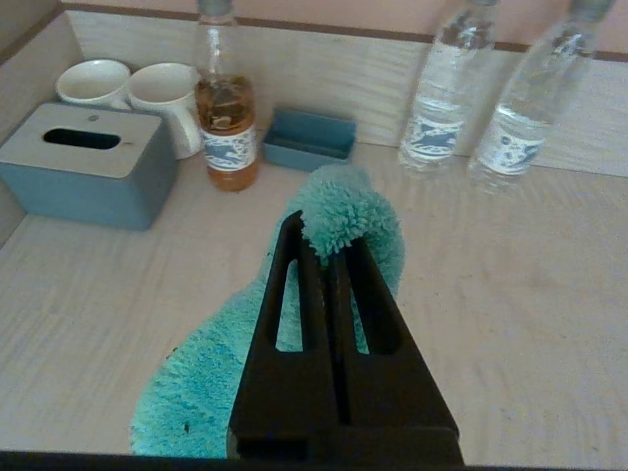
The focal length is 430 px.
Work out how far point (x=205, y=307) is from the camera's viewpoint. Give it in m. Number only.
0.468
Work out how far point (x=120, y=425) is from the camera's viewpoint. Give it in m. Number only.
0.393
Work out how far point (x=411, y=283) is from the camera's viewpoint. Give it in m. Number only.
0.515
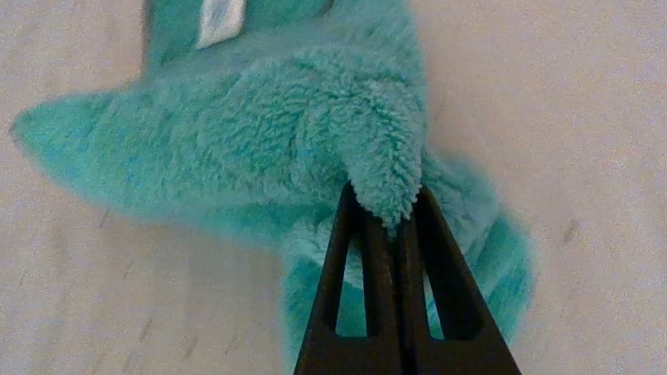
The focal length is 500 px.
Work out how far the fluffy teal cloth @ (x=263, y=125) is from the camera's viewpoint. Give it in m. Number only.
0.156
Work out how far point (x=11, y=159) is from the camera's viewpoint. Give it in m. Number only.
0.278
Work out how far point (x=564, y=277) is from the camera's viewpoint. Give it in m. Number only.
0.210
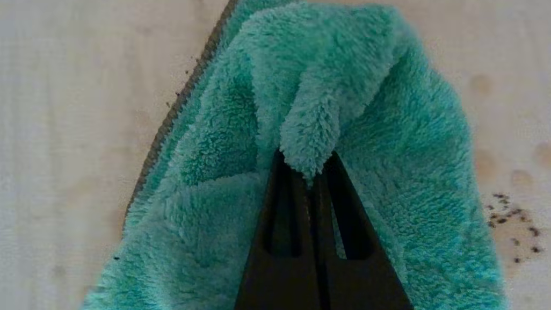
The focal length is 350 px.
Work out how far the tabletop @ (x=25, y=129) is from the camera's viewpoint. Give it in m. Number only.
0.183
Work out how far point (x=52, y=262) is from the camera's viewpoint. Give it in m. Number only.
0.175
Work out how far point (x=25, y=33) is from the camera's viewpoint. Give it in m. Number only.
0.191
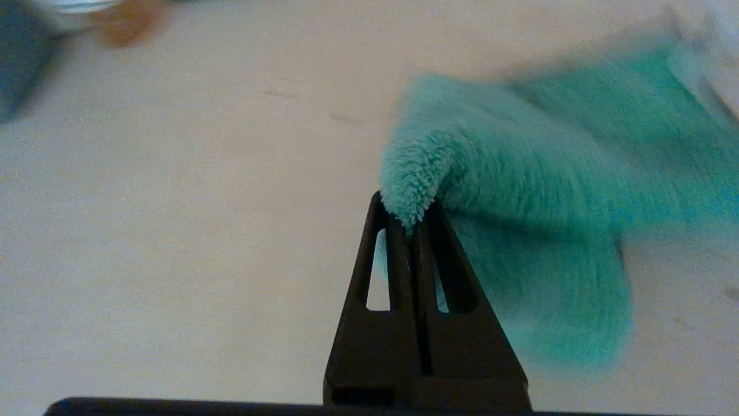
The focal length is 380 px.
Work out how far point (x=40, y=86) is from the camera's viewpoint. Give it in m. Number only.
0.339
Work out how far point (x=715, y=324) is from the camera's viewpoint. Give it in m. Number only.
0.176
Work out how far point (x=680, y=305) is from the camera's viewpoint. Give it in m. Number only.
0.181
